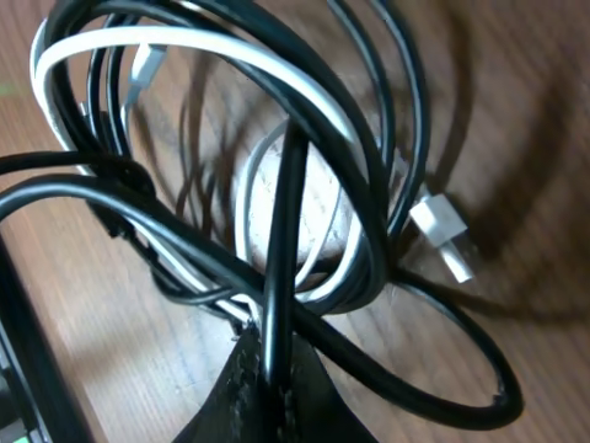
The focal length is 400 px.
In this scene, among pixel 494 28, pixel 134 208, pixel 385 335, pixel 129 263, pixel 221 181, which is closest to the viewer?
pixel 134 208

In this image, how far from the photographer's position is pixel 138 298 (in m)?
0.210

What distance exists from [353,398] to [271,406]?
0.101 meters

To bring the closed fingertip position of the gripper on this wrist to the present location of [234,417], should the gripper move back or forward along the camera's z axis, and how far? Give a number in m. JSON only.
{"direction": "back", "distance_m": 0.036}

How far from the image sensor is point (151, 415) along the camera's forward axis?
22.0cm

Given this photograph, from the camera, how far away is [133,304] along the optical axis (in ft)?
0.698

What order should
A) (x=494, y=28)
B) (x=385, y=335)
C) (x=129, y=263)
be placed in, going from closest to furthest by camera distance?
1. (x=494, y=28)
2. (x=385, y=335)
3. (x=129, y=263)

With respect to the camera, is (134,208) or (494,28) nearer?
(134,208)

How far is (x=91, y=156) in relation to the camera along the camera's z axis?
0.123 meters

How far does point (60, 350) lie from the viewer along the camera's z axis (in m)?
0.257

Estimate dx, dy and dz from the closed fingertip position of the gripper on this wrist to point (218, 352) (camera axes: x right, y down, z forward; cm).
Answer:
(-2.9, 2.8, 9.4)

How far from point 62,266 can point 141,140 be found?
111mm

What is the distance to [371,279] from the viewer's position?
11.3 cm

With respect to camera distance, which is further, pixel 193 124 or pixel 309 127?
pixel 193 124

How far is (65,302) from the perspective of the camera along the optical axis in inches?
9.65

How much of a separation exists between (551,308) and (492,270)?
18mm

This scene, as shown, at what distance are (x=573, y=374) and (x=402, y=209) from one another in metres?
0.068

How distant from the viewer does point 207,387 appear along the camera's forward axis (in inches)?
7.72

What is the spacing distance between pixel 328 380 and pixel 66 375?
26.2 cm

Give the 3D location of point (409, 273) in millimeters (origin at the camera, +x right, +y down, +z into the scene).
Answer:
(38, 18, 138)

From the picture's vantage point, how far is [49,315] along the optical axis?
258 mm

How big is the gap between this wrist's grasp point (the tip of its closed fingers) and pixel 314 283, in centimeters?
6.4

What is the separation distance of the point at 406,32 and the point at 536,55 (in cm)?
3.6

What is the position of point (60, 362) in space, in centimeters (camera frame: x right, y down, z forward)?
(-16.0, 9.6, 26.0)

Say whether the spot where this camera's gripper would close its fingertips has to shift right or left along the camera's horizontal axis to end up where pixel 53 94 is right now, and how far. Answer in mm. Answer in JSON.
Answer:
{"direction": "left", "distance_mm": 66}

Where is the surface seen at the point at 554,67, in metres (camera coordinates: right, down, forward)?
(0.070, -0.042, 0.113)
